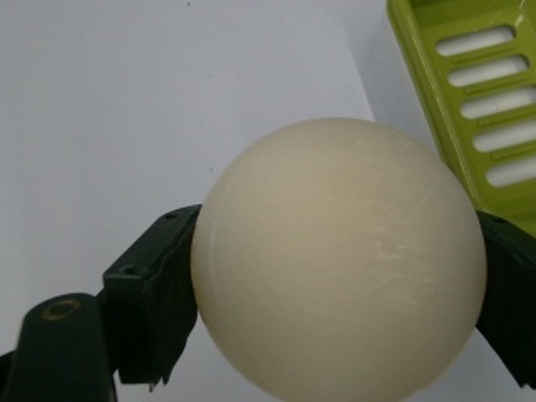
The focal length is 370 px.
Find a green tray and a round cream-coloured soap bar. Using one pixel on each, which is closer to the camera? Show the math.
Green tray: pixel (528, 67), depth ≈ 17.7 cm
Round cream-coloured soap bar: pixel (339, 252), depth ≈ 7.1 cm
Compare the depths: 7.1 < 17.7
Closer to the camera: round cream-coloured soap bar
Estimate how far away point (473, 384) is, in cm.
15.5
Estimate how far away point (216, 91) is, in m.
0.189
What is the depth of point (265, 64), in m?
0.192
